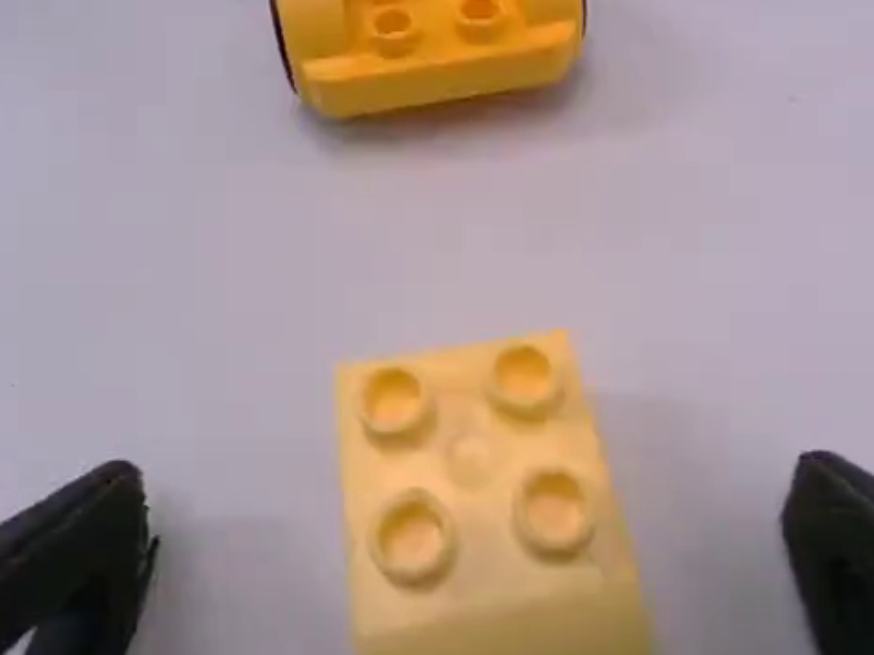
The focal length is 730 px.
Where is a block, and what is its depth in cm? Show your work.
Position in the image: (489, 548)
Edges: (345, 521), (614, 497)
Size in the image = √((614 - 345)² + (521 - 497)²) = 270 px
Physical size ≈ 3.2 cm
Depth = focal length · physical size / size in the image = 730 · 3.2 / 270 = 8.7 cm
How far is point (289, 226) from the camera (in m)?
0.137
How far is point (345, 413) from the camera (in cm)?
9.3
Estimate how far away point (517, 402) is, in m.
0.090
